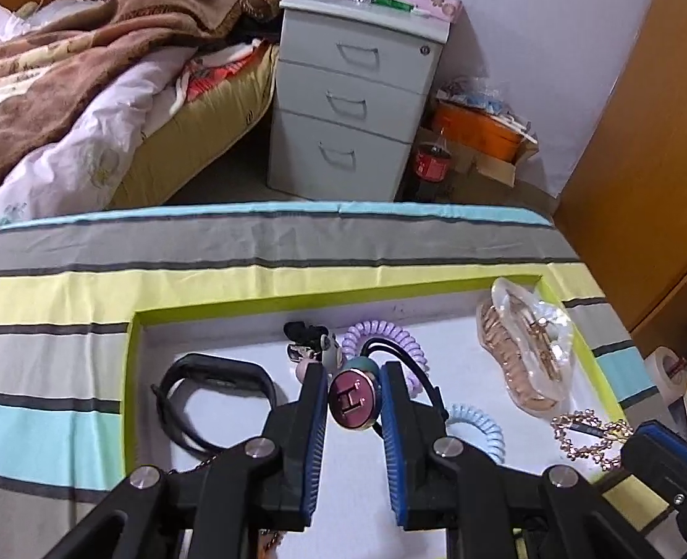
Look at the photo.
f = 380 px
### is the spot at pixel 138,454 more distant from the lens than the spot at pixel 644,458
(yes/no)
yes

### Please report the distance between the lens and the spot at pixel 340,135. Say it as you would aloud.
ninety-five centimetres

### Next, the distance between the spot at pixel 202,15 and the spot at pixel 134,25. Say it as you would aloud.
nineteen centimetres

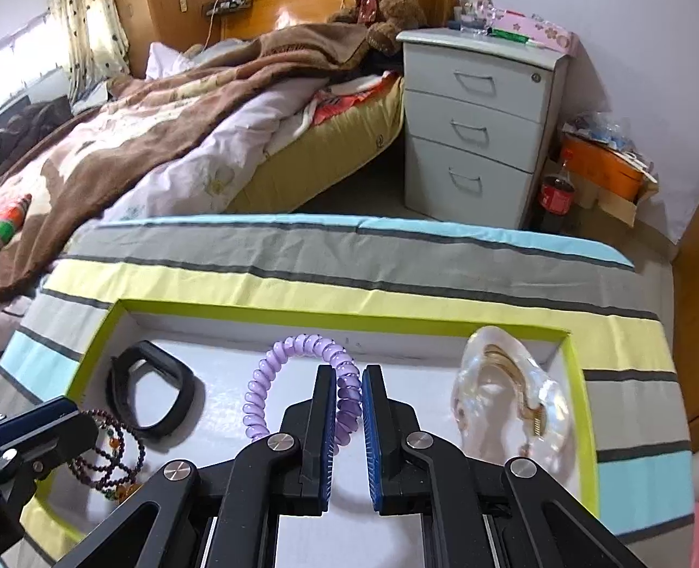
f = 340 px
### is the spot at pixel 140,303 more distant from the lens than the spot at pixel 92,420
(yes/no)
yes

### Please report the distance between the lens and the spot at pixel 486,334. Say it as you would aloud.
fourteen centimetres

### Next, the distance between the spot at pixel 486,334 and the spot at pixel 536,278. Say it as you would aloud.
ten centimetres

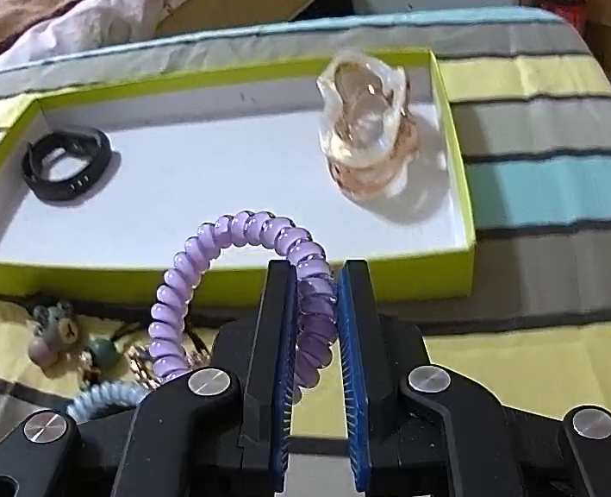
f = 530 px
### is the spot at pixel 510,42 more distant from the lens than the spot at pixel 67,374
(yes/no)
yes

### Please report the distance between the lens and the spot at pixel 557,389. Say it as you would aloud.
eighteen centimetres

### Next, the distance between the spot at pixel 109,180 and the spot at pixel 271,202. Say it as you would aloud.
eleven centimetres

